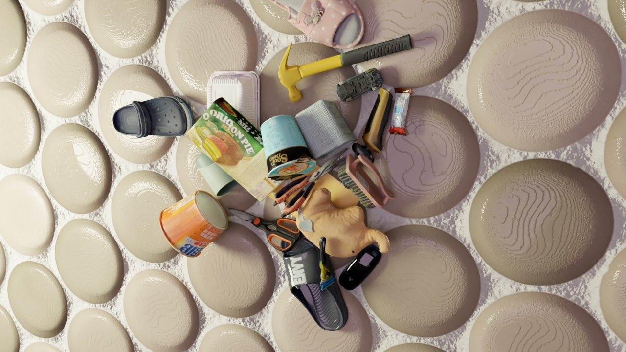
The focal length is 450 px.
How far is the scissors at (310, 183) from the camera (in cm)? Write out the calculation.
Opposite edges: (275, 201), (346, 150)
Physical size across the view ≈ 20.2 cm
Size in the image = √((346 − 275)² + (201 − 150)²) = 87 px
Depth = focal length × physical size / size in the image = 450 × 20.2 / 87 = 104.5 cm
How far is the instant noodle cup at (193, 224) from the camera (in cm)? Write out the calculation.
Opposite edges: (168, 241), (222, 205)
Physical size across the view ≈ 16.4 cm
Size in the image = √((222 − 168)² + (241 − 205)²) = 65 px
Depth = focal length × physical size / size in the image = 450 × 16.4 / 65 = 113.5 cm
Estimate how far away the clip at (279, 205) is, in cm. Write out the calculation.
Opposite edges: (275, 193), (282, 213)
Physical size across the view ≈ 5.3 cm
Size in the image = √((282 − 275)² + (213 − 193)²) = 21 px
Depth = focal length × physical size / size in the image = 450 × 5.3 / 21 = 113.6 cm
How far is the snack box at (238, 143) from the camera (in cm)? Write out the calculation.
Opposite edges: (201, 115), (279, 184)
Physical size across the view ≈ 24.3 cm
Size in the image = √((279 − 201)² + (184 − 115)²) = 104 px
Depth = focal length × physical size / size in the image = 450 × 24.3 / 104 = 105.1 cm
